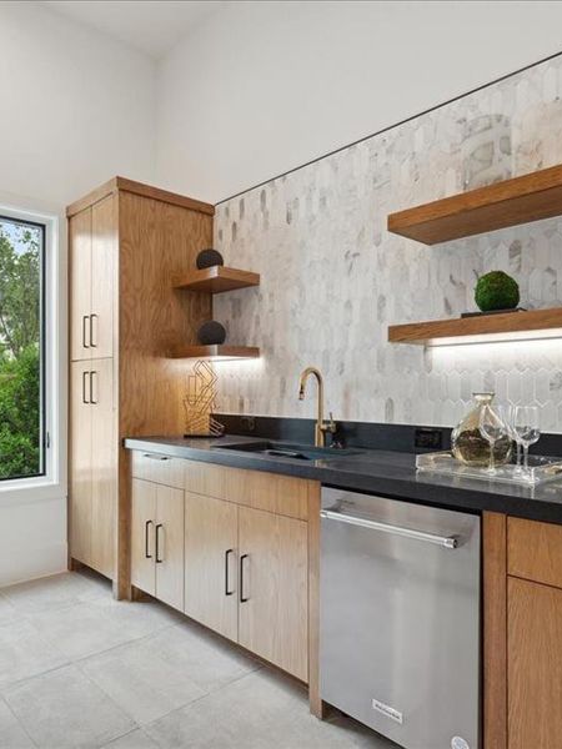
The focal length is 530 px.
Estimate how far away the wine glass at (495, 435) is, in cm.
178.7
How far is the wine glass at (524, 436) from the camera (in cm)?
178.8
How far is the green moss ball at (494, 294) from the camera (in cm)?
194.1
